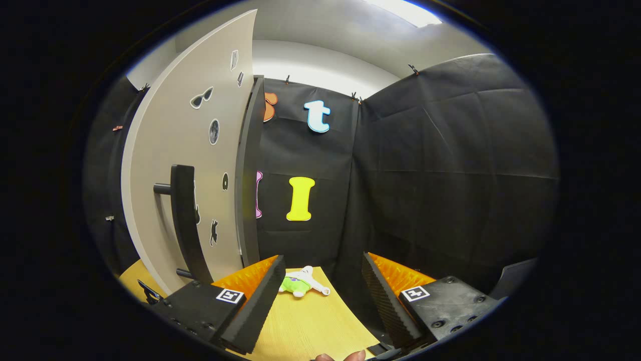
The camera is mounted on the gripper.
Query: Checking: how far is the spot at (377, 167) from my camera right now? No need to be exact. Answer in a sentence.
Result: The distance between the camera and the spot at (377, 167) comes out to 89 cm.
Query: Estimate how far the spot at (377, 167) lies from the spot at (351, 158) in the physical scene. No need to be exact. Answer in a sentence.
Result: distance from the spot at (351, 158) to the spot at (377, 167) is roughly 28 cm
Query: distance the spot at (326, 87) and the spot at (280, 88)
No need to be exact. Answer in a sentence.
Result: The estimated distance from the spot at (280, 88) to the spot at (326, 87) is 37 cm.
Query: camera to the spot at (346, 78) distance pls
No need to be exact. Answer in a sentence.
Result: Looking through the camera, the spot at (346, 78) is about 112 cm away.
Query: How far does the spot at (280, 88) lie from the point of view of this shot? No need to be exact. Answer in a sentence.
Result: The spot at (280, 88) lies at roughly 86 cm from the camera.
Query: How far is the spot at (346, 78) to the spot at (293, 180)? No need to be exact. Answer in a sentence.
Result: The Euclidean distance from the spot at (346, 78) to the spot at (293, 180) measures 110 cm.
